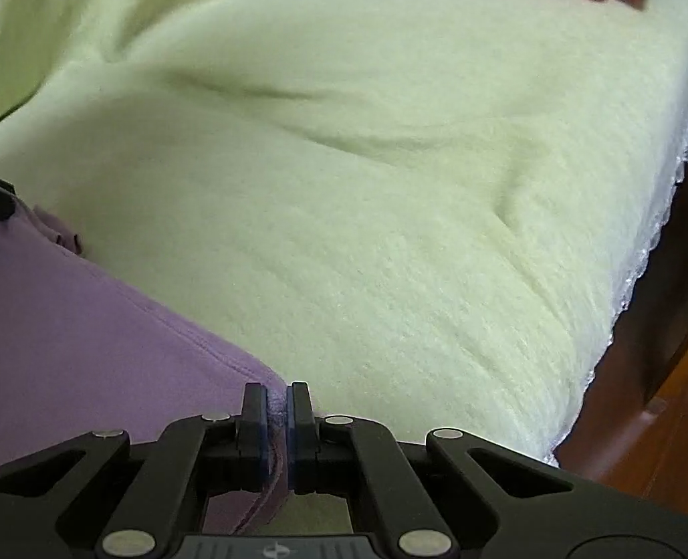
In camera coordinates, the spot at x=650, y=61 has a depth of 0.396 m.
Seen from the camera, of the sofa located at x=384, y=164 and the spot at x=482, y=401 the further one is the sofa located at x=384, y=164.
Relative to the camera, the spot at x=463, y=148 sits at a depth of 0.312 m.
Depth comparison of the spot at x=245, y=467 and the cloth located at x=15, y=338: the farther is the cloth located at x=15, y=338.
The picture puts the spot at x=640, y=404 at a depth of 0.594 m.
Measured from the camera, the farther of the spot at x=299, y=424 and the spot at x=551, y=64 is the spot at x=551, y=64.
